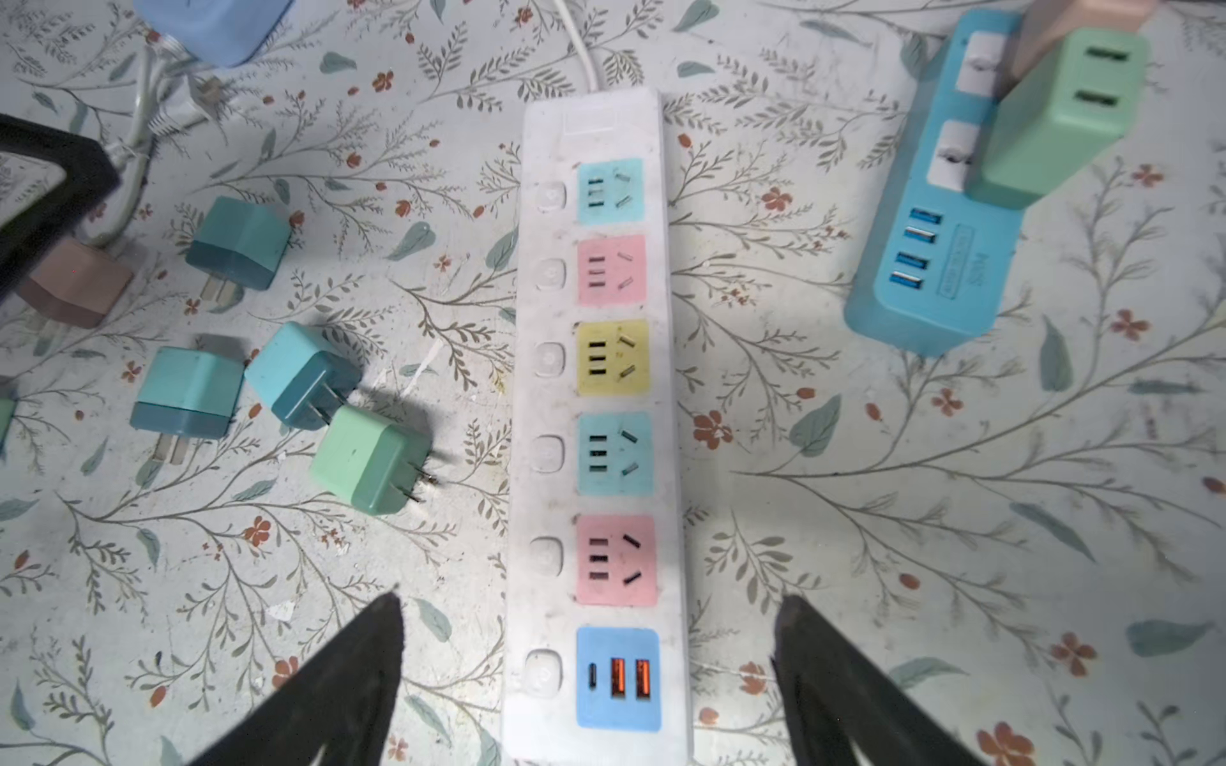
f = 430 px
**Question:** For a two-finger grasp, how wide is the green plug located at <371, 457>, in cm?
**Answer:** 5.1 centimetres

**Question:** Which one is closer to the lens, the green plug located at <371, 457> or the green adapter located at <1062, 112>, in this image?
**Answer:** The green adapter

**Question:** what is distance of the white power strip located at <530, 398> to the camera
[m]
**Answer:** 0.205 metres

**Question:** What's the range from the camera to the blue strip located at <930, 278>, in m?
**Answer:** 0.188 metres

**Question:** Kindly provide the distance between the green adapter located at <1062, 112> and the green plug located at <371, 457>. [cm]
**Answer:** 30.8 centimetres

